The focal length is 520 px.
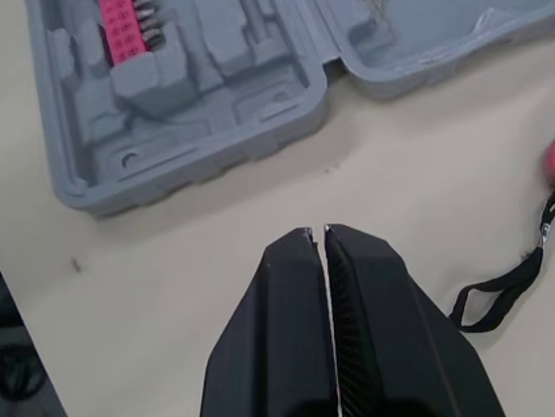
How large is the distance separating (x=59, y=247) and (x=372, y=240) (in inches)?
6.57

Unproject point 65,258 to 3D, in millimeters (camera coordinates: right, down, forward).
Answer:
(-88, 21, 214)

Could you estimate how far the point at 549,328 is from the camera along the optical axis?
6.73 inches

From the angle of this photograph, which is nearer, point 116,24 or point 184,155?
point 184,155

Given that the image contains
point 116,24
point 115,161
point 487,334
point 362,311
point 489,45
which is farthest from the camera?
point 116,24

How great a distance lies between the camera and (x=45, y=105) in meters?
0.228

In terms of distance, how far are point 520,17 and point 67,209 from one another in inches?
7.75

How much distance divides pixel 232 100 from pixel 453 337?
16.6 centimetres

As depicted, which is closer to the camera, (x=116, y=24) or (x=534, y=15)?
(x=534, y=15)

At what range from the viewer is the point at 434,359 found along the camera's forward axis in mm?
65

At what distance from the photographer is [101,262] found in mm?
210

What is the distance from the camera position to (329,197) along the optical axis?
7.87 inches

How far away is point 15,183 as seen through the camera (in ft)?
0.777

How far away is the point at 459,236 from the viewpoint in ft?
0.606

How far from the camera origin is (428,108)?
0.204m

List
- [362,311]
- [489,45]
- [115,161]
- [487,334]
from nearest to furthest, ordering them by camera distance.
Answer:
1. [362,311]
2. [487,334]
3. [489,45]
4. [115,161]

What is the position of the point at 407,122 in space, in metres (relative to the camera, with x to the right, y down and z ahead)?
(0.051, -0.034, 0.204)

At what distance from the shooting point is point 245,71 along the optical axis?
0.218m

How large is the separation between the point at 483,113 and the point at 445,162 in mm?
25

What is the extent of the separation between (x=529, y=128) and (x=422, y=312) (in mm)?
149

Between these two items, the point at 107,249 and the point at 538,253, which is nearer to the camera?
the point at 538,253

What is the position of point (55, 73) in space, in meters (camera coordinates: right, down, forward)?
(-0.102, -0.062, 0.235)

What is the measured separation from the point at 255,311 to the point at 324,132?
0.480 feet
